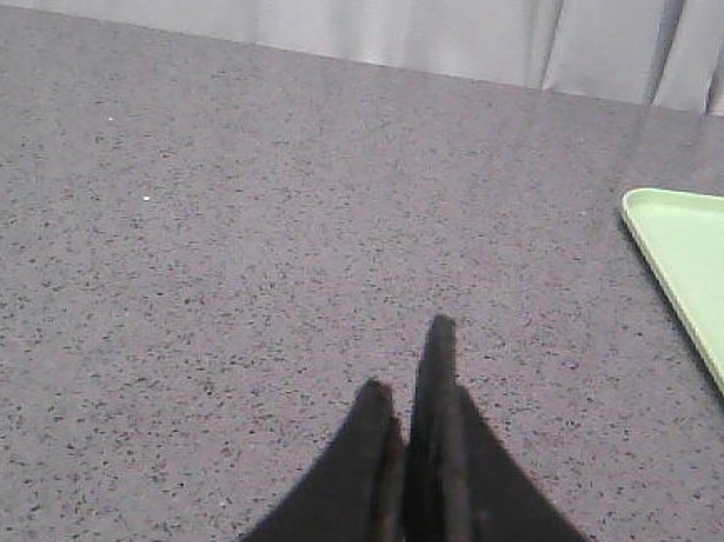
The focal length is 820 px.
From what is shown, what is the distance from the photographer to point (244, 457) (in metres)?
0.329

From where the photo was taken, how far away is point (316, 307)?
41.5 centimetres

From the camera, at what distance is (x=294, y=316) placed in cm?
40.8

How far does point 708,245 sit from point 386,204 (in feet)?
0.702

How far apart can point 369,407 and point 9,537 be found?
0.221 metres

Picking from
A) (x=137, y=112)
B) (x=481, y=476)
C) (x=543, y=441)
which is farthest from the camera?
(x=137, y=112)

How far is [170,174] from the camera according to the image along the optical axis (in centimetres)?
50.5

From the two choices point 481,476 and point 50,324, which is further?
point 50,324

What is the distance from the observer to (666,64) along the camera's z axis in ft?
2.386

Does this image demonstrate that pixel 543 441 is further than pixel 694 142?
No

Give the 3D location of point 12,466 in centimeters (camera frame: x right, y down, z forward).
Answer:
(-12.7, 7.1, 31.2)

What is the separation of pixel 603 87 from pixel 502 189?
0.805ft

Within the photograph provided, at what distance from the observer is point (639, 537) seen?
321 mm

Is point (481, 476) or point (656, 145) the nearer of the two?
point (481, 476)

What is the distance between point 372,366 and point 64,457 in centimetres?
13.6

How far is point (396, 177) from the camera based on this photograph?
0.547m

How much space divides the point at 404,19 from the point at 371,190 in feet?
0.792

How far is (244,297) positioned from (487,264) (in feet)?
0.477

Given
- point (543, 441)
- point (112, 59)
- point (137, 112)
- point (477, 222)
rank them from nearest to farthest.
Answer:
point (543, 441), point (477, 222), point (137, 112), point (112, 59)

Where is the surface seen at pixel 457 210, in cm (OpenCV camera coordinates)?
(6.2, -3.9, 52.3)

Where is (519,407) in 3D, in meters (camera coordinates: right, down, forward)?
(0.073, 0.063, 0.374)

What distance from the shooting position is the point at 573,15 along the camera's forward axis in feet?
2.278

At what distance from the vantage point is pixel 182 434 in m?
0.335
